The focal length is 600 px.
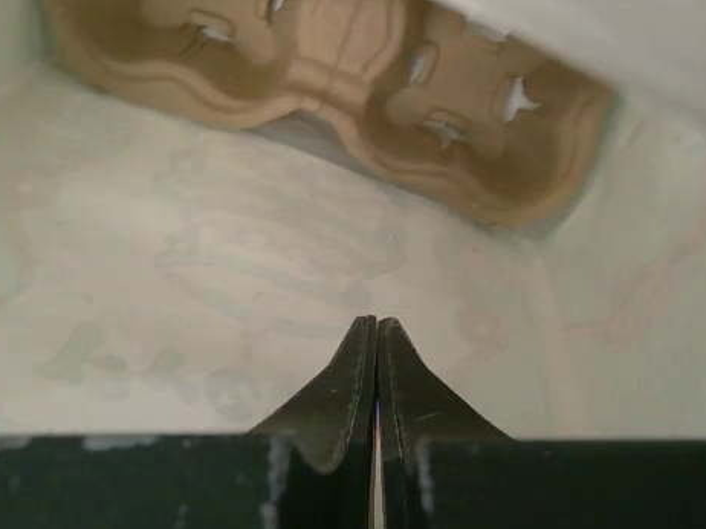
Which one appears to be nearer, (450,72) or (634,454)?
(634,454)

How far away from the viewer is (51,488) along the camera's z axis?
0.033 m

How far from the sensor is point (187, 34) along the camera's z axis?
0.256 metres

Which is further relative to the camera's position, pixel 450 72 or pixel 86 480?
pixel 450 72

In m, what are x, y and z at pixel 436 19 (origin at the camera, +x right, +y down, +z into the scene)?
(0.035, -0.102, 0.245)

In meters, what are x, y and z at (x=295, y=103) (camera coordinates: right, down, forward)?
(-0.023, -0.066, 0.246)

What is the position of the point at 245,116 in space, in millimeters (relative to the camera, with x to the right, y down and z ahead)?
(-46, -63, 256)

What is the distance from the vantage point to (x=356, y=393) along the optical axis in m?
0.095

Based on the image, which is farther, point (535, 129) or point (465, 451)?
point (535, 129)

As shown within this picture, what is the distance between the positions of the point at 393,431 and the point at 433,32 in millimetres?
207

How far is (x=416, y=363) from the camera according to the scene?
0.110 metres

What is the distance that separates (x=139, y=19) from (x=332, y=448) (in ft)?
0.774

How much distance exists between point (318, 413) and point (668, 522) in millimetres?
61

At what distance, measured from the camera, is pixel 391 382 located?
0.325 ft

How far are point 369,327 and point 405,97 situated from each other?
0.148 metres

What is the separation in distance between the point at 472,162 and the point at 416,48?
0.185 feet

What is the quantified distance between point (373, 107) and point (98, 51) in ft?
0.379

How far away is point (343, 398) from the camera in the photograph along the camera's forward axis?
93 millimetres

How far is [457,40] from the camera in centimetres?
24.9

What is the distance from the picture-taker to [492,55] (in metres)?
0.252

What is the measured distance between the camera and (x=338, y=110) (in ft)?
0.801
